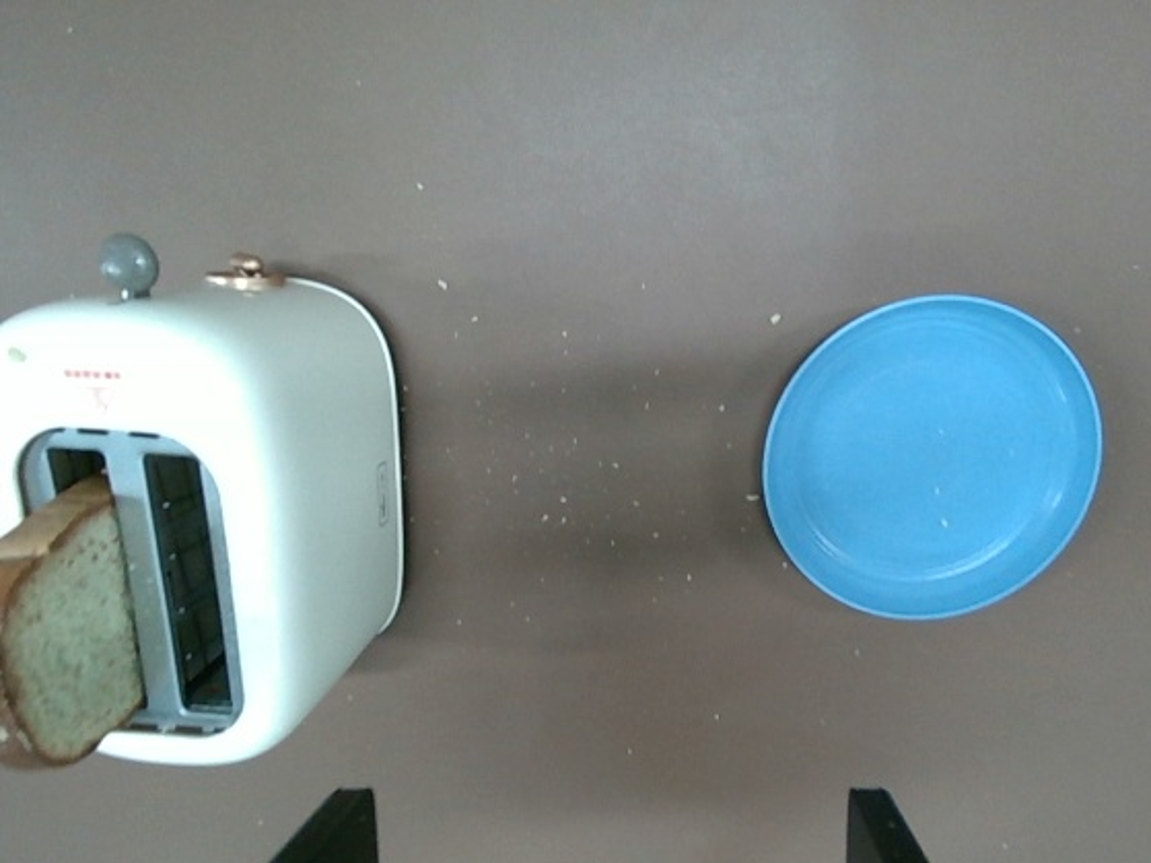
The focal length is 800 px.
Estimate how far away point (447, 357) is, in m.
0.483
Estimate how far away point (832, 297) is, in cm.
46.6
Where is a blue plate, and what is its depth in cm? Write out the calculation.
Position in the image: (935, 443)
Endpoints: (764, 457), (1100, 457)
Size in pixels = 1100 - 764 = 336 px
True size ≈ 19.8 cm
Distance from the camera = focal length * true size / size in pixels = 800 * 19.8 / 336 = 47.1 cm
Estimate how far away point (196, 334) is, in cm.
32.8
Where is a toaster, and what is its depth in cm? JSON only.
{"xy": [231, 402], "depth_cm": 33.0}
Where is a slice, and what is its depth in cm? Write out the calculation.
Position in the image: (71, 668)
Endpoints: (72, 487), (72, 761)
Size in pixels = 761 - 487 = 274 px
True size ≈ 11.6 cm
Distance from the camera = focal length * true size / size in pixels = 800 * 11.6 / 274 = 33.9 cm
